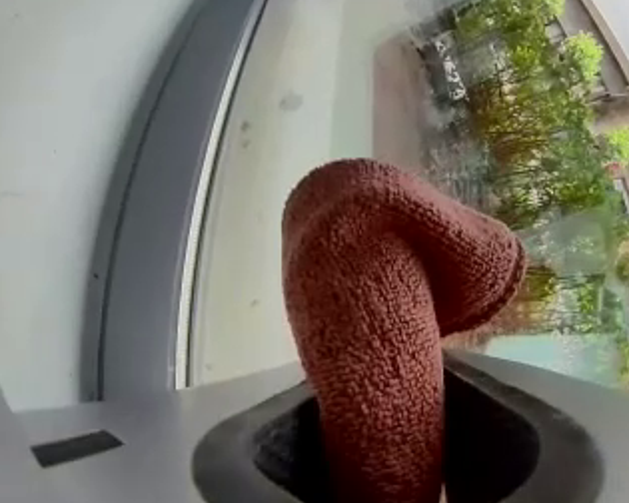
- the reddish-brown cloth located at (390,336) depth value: 73 mm
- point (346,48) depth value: 722 mm
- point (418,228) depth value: 76 mm
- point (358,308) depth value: 74 mm
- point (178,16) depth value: 384 mm
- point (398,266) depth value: 75 mm
